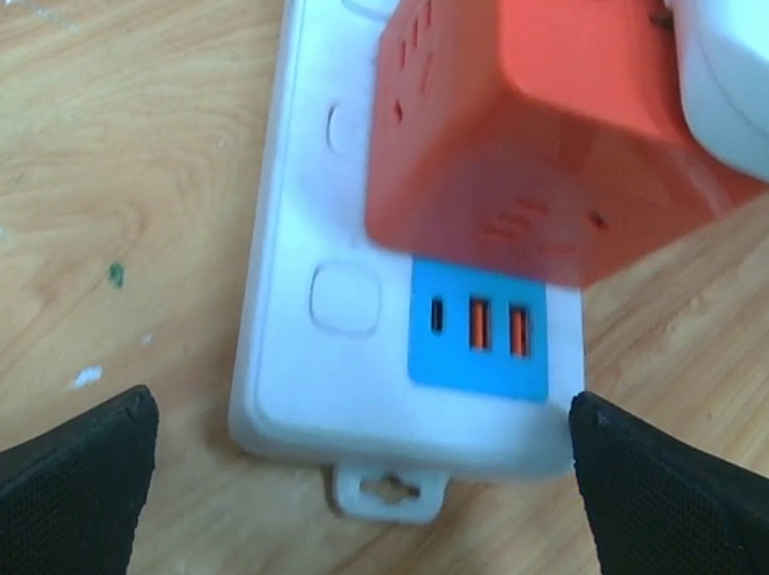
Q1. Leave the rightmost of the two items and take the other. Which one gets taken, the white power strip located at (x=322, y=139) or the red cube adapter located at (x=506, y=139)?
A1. The white power strip

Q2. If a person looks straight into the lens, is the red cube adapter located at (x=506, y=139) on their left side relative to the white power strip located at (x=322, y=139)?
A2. Yes

